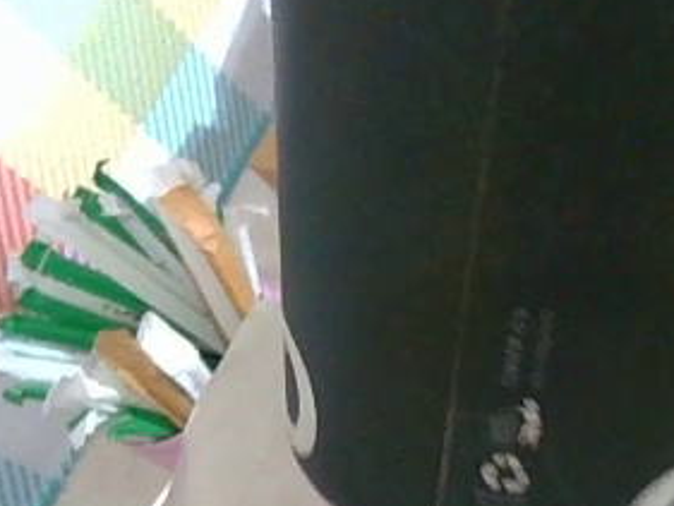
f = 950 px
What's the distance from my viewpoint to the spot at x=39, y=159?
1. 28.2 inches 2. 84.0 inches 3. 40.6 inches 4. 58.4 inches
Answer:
1
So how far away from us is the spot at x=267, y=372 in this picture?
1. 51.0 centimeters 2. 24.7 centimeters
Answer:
2
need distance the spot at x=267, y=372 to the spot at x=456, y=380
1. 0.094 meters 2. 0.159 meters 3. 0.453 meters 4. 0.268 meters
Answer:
2
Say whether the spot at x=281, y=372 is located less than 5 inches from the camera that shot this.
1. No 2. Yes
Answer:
1
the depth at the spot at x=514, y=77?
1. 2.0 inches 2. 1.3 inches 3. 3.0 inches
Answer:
3
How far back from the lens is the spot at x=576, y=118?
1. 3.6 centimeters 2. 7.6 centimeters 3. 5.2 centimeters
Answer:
2
